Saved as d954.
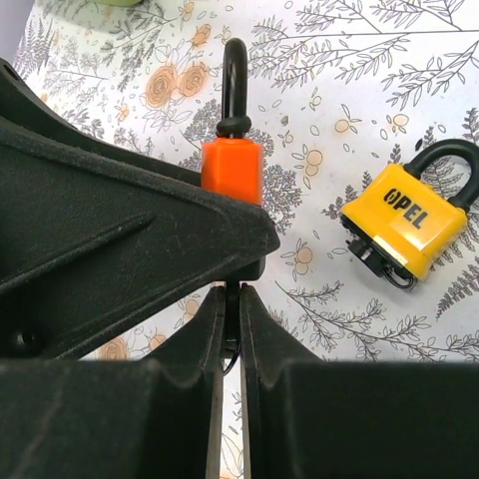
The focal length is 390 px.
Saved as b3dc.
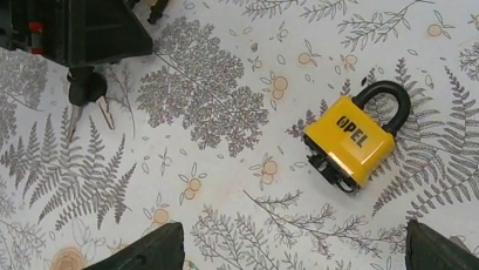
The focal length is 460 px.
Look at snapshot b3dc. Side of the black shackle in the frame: right.
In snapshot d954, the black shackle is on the right.
